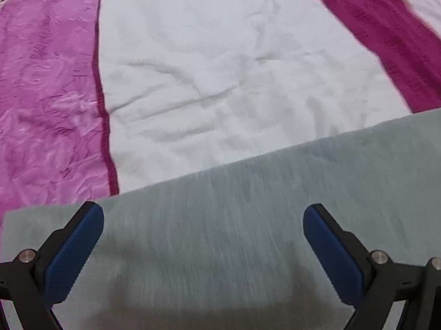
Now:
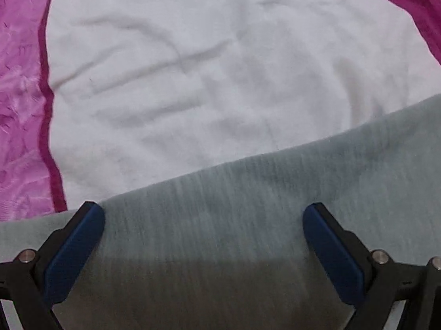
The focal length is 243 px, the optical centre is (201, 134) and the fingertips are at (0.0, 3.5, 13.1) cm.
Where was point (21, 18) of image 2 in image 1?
[71, 49]
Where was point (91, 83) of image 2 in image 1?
[139, 111]
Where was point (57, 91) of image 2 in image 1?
[112, 114]
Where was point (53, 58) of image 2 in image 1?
[107, 89]
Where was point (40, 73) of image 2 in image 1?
[97, 99]
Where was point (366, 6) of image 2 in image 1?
[341, 54]
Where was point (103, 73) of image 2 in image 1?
[148, 104]
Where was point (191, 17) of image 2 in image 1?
[209, 67]
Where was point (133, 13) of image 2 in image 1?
[168, 61]
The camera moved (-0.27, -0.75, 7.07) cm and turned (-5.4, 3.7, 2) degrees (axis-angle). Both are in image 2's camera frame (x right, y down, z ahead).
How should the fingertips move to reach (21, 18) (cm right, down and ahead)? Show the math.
In image 1: (71, 49)
Lens distortion: too large to triangulate
Estimated depth ~ 18.5 cm
Right of the camera ~ -19.4 cm
Down from the camera ~ -12.6 cm
Offset = (right, down, depth) - fingertips = (-19.4, -12.6, 18.5) - (0.0, 3.5, 13.1) = (-19.4, -16.1, 5.4) cm
If I closed now, would that point be between the fingertips? no
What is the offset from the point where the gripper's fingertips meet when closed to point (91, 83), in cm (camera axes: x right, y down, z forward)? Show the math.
In image 1: (139, 111)
Lens distortion: too large to triangulate
Estimated depth ~ 13.7 cm
Right of the camera ~ -6.8 cm
Down from the camera ~ -3.2 cm
Offset = (right, down, depth) - fingertips = (-6.8, -3.2, 13.7) - (0.0, 3.5, 13.1) = (-6.8, -6.7, 0.6) cm
If I closed now, would that point be between the fingertips? no
